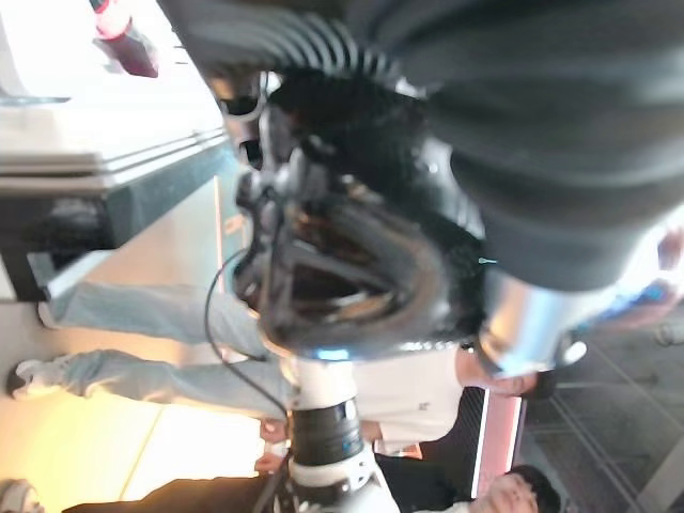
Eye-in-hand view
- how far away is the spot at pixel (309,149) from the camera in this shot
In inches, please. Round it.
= 5
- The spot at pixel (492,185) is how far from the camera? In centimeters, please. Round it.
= 7
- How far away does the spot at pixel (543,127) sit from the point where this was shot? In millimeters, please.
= 54
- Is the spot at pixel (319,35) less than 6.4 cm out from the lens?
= No.
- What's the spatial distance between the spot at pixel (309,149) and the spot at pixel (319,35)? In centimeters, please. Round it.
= 3
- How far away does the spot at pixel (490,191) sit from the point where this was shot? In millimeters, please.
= 67
